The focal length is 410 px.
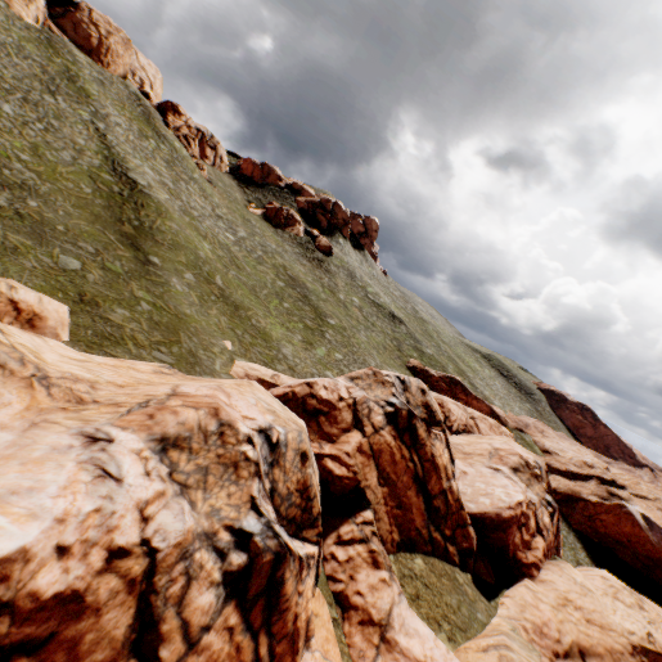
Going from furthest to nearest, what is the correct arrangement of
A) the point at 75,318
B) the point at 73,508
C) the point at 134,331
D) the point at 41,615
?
the point at 134,331
the point at 75,318
the point at 73,508
the point at 41,615

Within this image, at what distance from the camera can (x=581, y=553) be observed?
1520 inches

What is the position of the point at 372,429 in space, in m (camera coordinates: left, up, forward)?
(-2.54, -5.99, 24.47)

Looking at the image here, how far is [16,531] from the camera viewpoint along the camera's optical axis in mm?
7880

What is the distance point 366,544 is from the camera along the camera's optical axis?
20374 mm

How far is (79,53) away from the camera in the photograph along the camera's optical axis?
51.0m

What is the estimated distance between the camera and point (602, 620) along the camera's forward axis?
26024mm

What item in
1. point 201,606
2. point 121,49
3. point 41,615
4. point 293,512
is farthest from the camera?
point 121,49

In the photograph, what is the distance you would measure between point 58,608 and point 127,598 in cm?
144

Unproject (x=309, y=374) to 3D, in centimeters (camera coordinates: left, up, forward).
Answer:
(172, -368, 3429)

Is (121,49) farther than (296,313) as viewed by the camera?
Yes

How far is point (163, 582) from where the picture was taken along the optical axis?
32.5 ft

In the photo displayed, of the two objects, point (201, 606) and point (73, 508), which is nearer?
point (73, 508)

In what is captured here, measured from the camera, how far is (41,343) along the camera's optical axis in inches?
739

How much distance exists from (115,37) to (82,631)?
6695 centimetres

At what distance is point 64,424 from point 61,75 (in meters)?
44.7

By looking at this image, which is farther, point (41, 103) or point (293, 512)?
point (41, 103)

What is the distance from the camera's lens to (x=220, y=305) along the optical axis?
1309 inches

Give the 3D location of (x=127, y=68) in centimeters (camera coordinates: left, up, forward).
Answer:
(2684, 3489, 5839)

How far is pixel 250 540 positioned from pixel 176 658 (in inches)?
123

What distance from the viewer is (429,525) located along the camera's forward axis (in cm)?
2493

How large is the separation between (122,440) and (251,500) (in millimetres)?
4131

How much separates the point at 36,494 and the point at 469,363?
74710 millimetres
